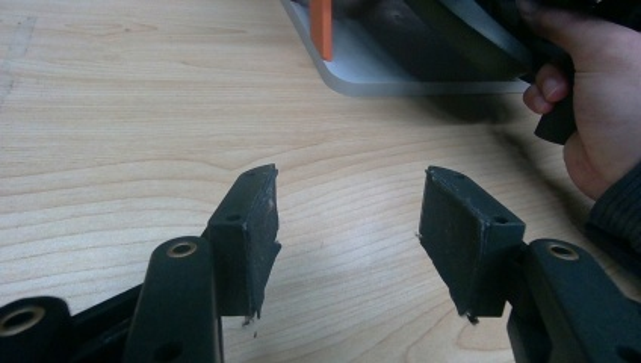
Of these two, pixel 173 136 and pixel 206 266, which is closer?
pixel 206 266

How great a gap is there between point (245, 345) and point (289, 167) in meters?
0.100

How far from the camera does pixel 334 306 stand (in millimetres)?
146

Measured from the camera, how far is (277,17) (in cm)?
32.7

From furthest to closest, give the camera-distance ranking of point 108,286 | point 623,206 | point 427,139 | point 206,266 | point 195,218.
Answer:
1. point 427,139
2. point 623,206
3. point 195,218
4. point 108,286
5. point 206,266

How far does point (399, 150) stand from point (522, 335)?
169mm

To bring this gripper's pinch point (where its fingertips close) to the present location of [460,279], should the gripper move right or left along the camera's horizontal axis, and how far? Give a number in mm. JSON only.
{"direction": "right", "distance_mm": 26}

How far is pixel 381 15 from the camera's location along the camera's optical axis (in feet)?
1.151

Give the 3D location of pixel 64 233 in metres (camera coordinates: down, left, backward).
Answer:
(0.023, 0.113, -0.143)

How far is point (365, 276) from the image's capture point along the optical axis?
15.9cm

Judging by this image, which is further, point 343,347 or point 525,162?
point 525,162

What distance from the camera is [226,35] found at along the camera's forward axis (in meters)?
0.282

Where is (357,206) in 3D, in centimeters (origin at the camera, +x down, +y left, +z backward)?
(1.4, -2.1, -18.6)

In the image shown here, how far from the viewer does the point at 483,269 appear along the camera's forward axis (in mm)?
76

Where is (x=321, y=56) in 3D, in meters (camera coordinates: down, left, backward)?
(-0.101, 0.000, -0.264)

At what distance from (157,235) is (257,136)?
0.279 feet

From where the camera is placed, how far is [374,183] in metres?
0.201

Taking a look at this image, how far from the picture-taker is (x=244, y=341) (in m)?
0.130

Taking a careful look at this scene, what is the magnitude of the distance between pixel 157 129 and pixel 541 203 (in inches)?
9.93

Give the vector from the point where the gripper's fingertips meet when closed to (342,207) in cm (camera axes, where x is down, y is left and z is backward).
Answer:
(0.7, -0.3, -7.0)

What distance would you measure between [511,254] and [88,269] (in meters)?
0.154

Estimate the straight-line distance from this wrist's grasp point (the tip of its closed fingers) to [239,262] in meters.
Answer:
0.049

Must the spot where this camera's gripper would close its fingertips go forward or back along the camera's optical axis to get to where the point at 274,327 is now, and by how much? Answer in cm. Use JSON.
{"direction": "forward", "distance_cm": 2.2}

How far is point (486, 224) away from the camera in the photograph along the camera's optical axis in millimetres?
73

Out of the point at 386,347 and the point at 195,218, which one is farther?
the point at 195,218

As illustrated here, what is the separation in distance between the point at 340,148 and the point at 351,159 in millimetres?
11

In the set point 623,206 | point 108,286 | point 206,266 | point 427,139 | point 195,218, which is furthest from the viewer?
point 427,139
